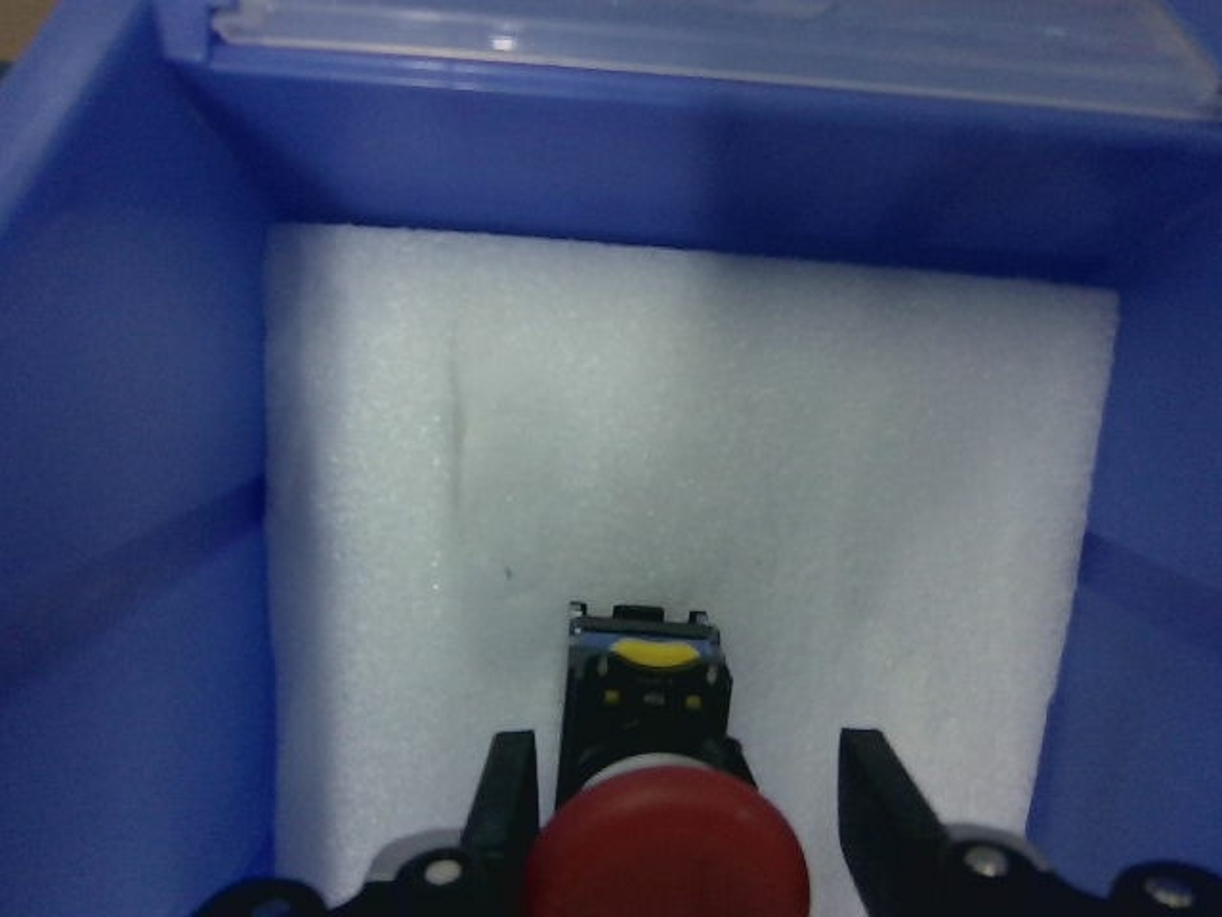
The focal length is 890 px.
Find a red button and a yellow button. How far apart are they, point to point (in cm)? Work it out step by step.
Red button: pixel (663, 841), depth ≈ 11.6 cm
Yellow button: pixel (652, 654), depth ≈ 15.5 cm
Difference in the image plane ≈ 1.6 cm
Depth difference = 15.5 − 11.6 = 3.9 cm
Straight-line distance = √(difference in the image plane² + depth difference²) = √(1.6² + 3.9²) = 4.2 cm
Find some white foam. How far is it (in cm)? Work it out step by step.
Position in the image: (833, 457)
Opposite edges: (271, 560), (1070, 598)
Size in pixels = √((1070 − 271)² + (598 − 560)²) = 800 px
Real size ≈ 16.8 cm
Distance from the camera = focal length × real size ÷ size in pixels = 890 × 16.8 ÷ 800 = 18.7 cm
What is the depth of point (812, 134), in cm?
14.2
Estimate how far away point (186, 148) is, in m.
0.143
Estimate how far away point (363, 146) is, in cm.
15.1
